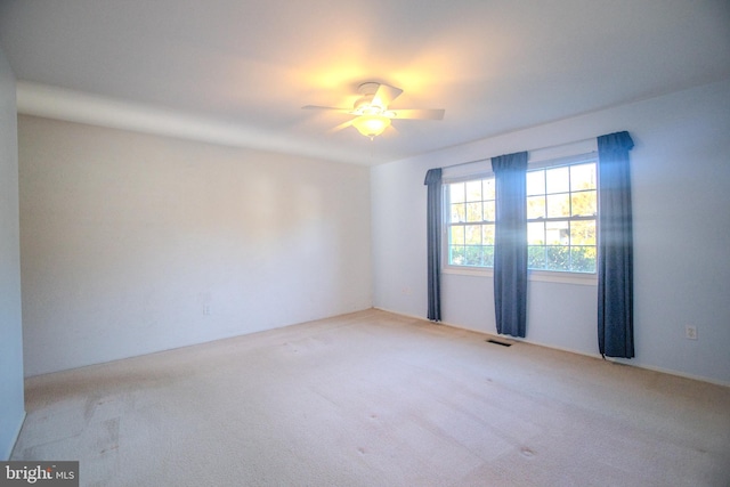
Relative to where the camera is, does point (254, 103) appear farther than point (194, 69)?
Yes

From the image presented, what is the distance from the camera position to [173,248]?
12.9 ft

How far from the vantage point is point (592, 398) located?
2564 millimetres

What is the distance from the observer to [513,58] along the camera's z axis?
2262 mm

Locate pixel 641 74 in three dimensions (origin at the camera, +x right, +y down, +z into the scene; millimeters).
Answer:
(2136, -1304, 2547)

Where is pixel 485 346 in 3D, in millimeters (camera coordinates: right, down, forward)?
(1397, 1191, 3828)

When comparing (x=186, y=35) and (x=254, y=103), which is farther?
(x=254, y=103)

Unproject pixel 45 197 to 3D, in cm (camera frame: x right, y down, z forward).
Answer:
(-314, -45, 324)

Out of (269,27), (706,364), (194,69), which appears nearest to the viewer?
(269,27)

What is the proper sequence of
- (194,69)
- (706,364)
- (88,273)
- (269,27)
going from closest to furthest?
(269,27)
(194,69)
(706,364)
(88,273)

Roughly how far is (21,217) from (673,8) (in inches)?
205

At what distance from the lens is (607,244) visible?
10.6ft

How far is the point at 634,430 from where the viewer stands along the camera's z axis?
84.4 inches

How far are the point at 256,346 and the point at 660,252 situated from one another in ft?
14.0

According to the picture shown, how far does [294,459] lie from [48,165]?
3.64 meters

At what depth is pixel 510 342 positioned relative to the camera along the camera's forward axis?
12.8ft

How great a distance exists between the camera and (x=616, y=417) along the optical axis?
7.52ft

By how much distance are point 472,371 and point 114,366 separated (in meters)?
3.59

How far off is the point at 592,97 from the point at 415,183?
101 inches

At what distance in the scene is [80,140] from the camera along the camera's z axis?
3404mm

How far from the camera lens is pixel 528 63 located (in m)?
2.32

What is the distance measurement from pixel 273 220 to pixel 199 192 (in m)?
1.02

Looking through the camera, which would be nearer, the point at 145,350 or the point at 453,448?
the point at 453,448
